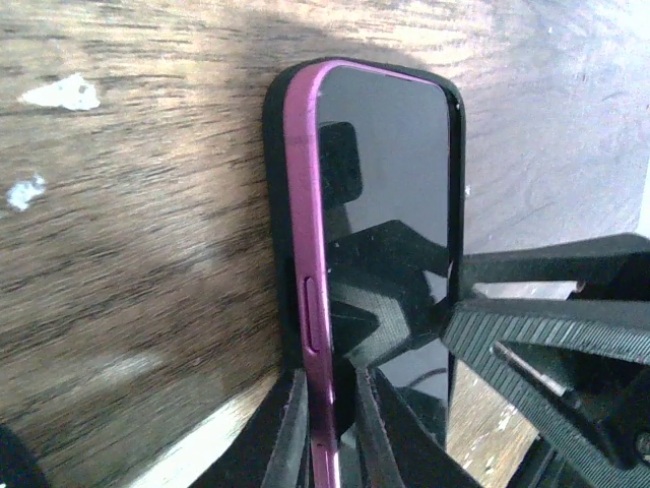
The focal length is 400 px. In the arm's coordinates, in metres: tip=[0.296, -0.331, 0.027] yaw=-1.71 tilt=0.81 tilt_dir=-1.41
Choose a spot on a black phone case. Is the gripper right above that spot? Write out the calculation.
Black phone case: at (274, 102)
Going straight down, the gripper lands at: (331, 392)
Gap right in the image ≈ -0.004 m
Gap up in the image ≈ 0.067 m
Image right, in the arm's axes = (cos(yaw), sin(yaw)) = (cos(-1.71), sin(-1.71)) = (-0.139, -0.990)
Image up, in the arm's axes = (-sin(yaw), cos(yaw)) = (0.990, -0.139)
Move = gap right × image right + gap up × image up = -0.004 × (-0.139, -0.990) + 0.067 × (0.990, -0.139) = (0.067, -0.005) m
Target = tip + move = (0.296, -0.331) + (0.067, -0.005) = (0.363, -0.336) m
Distance to move = √(0.067² + (-0.005)²) = 0.067 m
Lined up (within 0.02 m)? 0.067 ≥ 0.02, so no
